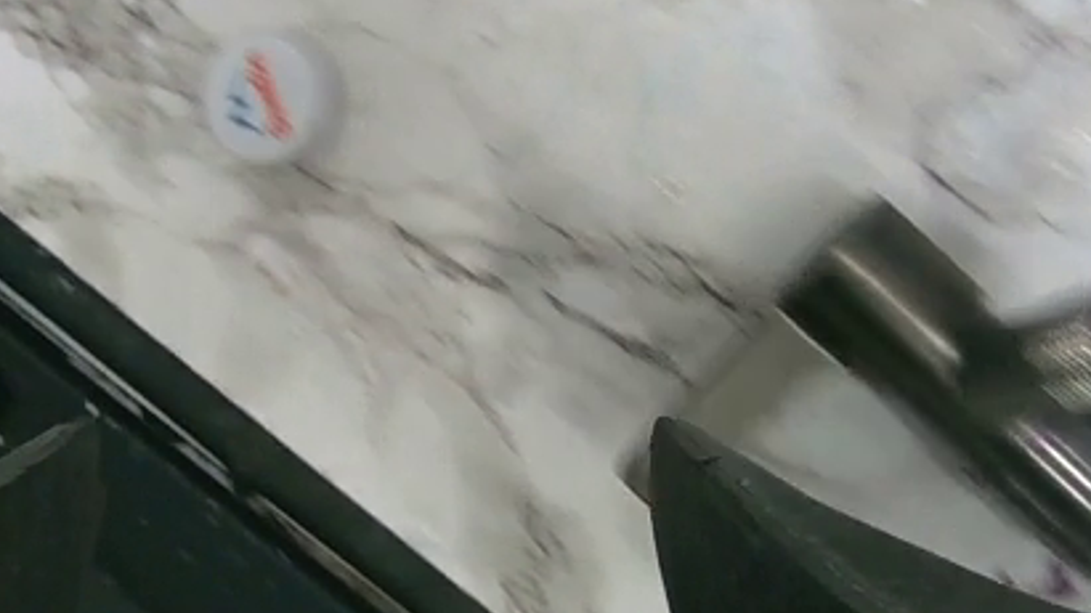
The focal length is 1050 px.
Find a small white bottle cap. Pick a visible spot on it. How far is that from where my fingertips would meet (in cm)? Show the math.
Where the fingertips would meet: pixel (370, 452), depth ≈ 14.9 cm
Small white bottle cap: pixel (277, 88), depth ≈ 25.0 cm
Forward = object depth − fingertip depth = 25.0 − 14.9 = 10.1 cm
Right of the fingertips ≈ -2.6 cm
Down from the fingertips ≈ -7.4 cm
Straight-line distance = √(forward² + right² + down²) = √(10.1² + (-2.6)² + (-7.4)²) = 12.8 cm
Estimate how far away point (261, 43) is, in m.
0.252
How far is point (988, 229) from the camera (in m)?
0.219
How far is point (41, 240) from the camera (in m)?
0.294
